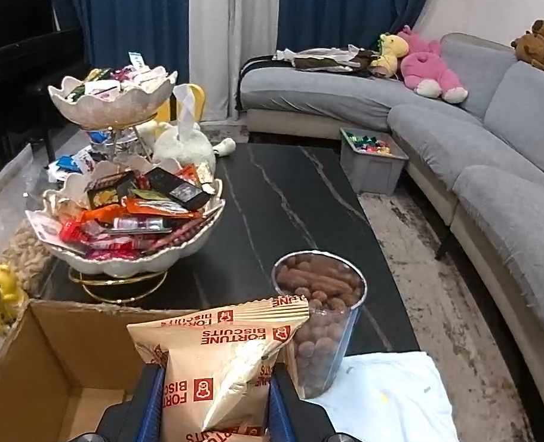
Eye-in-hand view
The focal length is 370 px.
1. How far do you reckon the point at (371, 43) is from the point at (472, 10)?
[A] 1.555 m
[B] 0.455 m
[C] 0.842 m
C
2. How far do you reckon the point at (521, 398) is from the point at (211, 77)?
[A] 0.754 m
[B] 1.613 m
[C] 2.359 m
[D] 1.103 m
C
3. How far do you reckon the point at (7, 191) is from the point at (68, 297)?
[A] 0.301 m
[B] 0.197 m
B
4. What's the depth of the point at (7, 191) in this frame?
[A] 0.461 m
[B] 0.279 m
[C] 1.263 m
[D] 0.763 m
A
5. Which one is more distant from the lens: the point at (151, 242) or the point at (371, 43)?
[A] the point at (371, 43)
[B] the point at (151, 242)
A
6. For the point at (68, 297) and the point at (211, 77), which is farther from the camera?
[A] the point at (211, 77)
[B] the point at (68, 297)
A
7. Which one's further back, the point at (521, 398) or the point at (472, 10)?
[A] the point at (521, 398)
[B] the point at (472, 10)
B
